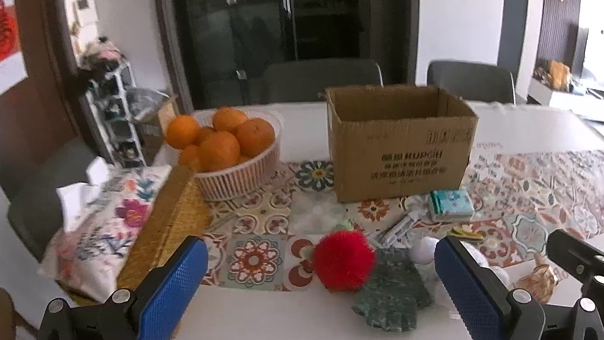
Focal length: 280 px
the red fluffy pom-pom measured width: 3.0in.
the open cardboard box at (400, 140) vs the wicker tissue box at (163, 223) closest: The wicker tissue box.
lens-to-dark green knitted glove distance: 11.4in.
